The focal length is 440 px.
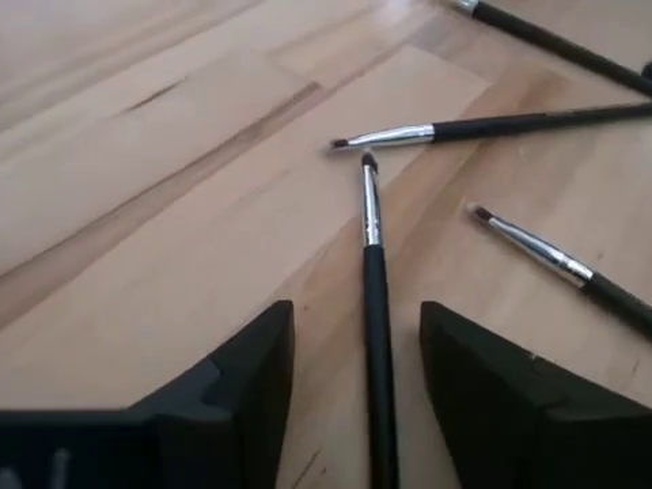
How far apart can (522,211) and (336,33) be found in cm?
10.9

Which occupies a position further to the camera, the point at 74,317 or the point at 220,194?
the point at 220,194

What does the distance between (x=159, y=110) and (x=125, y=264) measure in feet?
0.20

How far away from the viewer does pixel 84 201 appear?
126 mm

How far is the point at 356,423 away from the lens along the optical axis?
9.8cm

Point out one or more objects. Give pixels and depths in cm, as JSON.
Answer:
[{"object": "slant", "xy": [599, 284], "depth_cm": 11.9}, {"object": "thin black brush", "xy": [376, 338], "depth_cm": 10.6}]

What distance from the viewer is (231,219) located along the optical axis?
0.417ft

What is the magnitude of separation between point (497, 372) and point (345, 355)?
4.5cm

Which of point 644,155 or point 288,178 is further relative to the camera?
point 644,155

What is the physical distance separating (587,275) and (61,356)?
0.445ft

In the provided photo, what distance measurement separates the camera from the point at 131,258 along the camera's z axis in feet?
0.38

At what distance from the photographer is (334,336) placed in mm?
110

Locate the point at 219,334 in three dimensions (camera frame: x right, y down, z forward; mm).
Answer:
(-26, 22, 107)

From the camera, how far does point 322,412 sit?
0.325ft

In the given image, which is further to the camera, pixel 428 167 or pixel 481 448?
pixel 428 167

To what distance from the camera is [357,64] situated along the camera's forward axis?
0.576 ft

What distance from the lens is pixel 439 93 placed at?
17.0 centimetres

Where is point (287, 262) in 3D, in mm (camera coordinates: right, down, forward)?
(-11, 5, 120)
